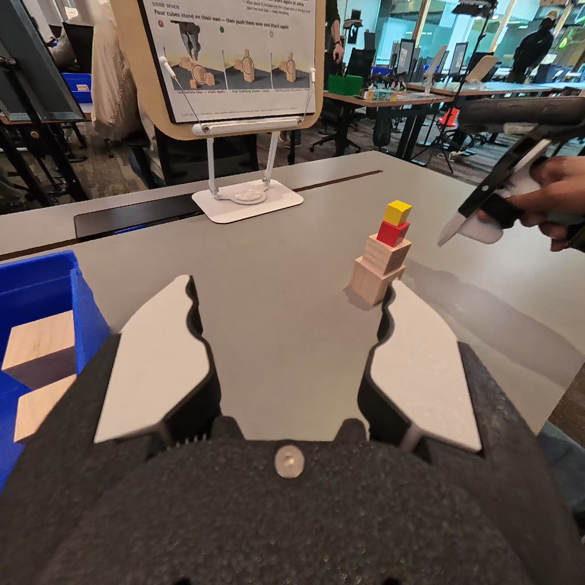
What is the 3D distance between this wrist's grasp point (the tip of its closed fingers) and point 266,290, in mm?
224

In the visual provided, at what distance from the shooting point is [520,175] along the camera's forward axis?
0.278 m

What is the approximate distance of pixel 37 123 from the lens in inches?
31.76

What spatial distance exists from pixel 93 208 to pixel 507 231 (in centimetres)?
87.7

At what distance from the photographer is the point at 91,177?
2.409 meters

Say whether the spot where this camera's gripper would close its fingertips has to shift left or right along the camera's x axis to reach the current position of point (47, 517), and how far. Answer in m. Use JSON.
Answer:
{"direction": "left", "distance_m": 0.043}

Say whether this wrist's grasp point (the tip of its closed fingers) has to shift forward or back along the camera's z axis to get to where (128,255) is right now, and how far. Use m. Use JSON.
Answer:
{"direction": "forward", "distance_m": 0.262}

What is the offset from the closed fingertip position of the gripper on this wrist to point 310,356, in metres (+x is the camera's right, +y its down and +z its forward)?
(0.021, 0.085, 0.145)

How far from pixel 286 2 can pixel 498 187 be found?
438 mm

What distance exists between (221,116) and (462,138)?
173.15 inches

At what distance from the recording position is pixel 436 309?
0.353m

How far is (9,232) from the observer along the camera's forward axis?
43.5 centimetres

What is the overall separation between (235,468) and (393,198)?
0.691 m

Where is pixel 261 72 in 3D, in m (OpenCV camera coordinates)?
(-0.053, -0.375, 0.420)

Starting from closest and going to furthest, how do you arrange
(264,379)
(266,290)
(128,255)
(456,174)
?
(264,379) → (266,290) → (128,255) → (456,174)

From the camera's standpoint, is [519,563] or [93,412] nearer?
[519,563]

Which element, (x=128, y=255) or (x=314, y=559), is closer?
(x=314, y=559)

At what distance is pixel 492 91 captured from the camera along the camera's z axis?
8.824 ft

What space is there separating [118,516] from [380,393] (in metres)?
0.061

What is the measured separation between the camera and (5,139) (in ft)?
4.344

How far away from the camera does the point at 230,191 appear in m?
0.587

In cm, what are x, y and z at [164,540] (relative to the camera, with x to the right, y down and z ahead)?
(-2.1, 4.0, 4.0)

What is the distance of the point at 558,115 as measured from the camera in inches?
9.82

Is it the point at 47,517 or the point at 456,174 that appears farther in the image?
the point at 456,174

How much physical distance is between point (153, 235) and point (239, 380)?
33.7cm

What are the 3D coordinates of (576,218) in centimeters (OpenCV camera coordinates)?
(30.0, -7.8, 25.9)

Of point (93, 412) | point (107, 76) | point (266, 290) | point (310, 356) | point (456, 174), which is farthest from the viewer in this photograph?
point (456, 174)
